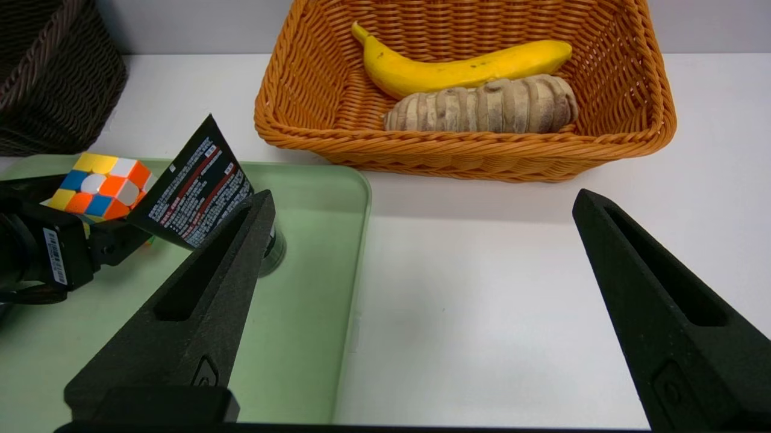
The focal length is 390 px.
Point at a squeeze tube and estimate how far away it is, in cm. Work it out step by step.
Position in the image: (196, 188)
Opposite edges: (162, 238), (232, 152)
Apparent size = sqrt((232 - 162)^2 + (238 - 152)^2) = 111 px
Physical size: about 6.8 cm
Depth = focal length * physical size / apparent size = 390 * 6.8 / 111 = 23.9 cm
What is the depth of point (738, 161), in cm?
34.0
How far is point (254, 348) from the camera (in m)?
0.297
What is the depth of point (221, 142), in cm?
24.6
